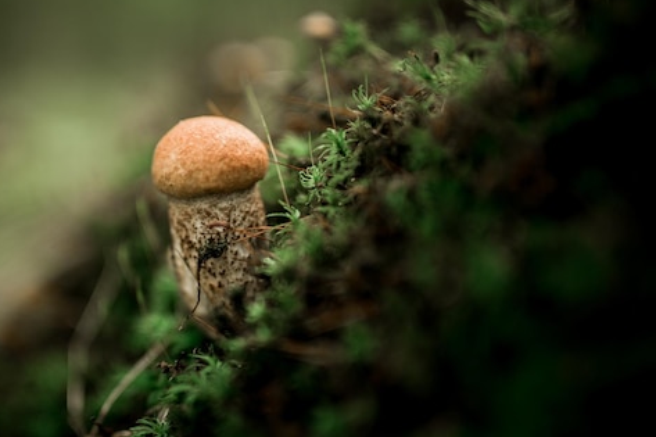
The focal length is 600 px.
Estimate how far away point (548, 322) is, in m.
0.12
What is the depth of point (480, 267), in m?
0.12
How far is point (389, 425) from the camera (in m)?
0.12
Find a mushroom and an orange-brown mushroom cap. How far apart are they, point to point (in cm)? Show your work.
Mushroom: pixel (212, 212), depth ~ 21.5 cm
Orange-brown mushroom cap: pixel (208, 158), depth ~ 20.1 cm
Difference across the image ~ 1.7 cm
Depth difference = 21.5 - 20.1 = 1.4 cm
Straight-line distance = sqrt(difference across the image**2 + depth difference**2) = sqrt(1.7**2 + 1.4**2) = 2.2 cm
